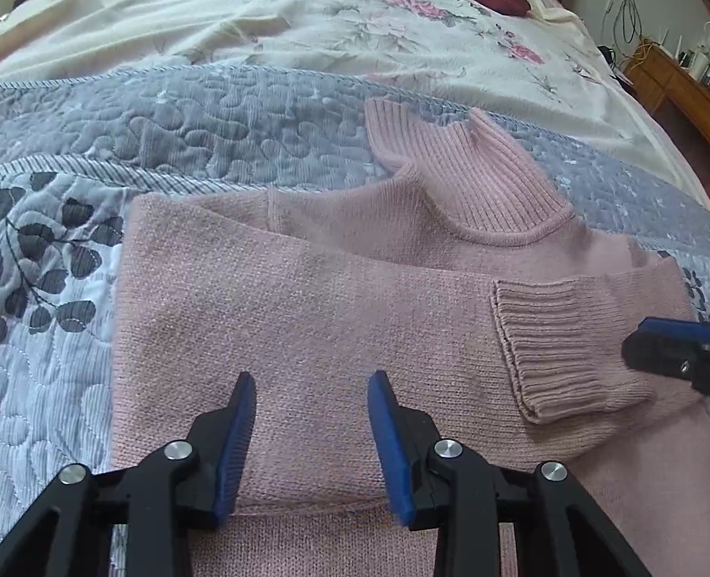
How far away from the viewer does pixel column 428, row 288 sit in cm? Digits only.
21
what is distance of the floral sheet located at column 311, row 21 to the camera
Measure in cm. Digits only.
42
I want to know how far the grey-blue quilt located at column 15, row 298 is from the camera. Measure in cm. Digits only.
13
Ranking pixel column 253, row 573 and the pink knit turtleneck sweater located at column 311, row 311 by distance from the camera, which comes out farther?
pink knit turtleneck sweater located at column 311, row 311
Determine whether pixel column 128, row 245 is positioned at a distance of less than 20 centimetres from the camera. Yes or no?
Yes.
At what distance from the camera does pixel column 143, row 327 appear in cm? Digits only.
14
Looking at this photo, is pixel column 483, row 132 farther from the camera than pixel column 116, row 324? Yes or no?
Yes.
